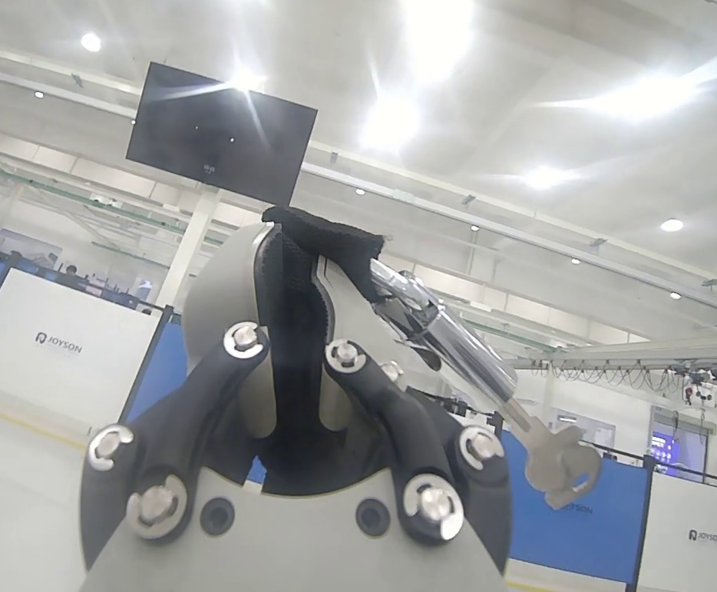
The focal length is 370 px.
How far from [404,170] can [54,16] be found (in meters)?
4.692

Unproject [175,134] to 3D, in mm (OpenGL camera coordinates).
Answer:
(-1794, 1592, -3279)

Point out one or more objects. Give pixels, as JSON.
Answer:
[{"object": "flat metal key", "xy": [561, 464]}]

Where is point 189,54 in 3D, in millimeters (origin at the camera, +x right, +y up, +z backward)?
(-1948, 2842, -3799)

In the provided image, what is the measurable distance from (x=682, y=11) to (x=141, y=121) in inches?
201.74

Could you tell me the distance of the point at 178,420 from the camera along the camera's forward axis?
2.76 inches

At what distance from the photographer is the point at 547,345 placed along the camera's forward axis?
250.33 inches

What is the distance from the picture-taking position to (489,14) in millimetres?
3412

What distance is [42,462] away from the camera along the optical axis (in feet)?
6.693

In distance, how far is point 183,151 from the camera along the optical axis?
331.7 cm

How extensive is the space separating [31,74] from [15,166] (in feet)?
4.250

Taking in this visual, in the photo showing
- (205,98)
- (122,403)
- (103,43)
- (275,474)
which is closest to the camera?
(275,474)

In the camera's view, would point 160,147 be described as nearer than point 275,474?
No

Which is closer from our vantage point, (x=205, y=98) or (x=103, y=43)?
(x=205, y=98)

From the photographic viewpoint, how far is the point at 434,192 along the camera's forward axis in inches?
191.39

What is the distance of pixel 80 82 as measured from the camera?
160.97 inches

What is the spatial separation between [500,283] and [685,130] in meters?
2.714

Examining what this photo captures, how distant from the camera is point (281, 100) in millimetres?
3302
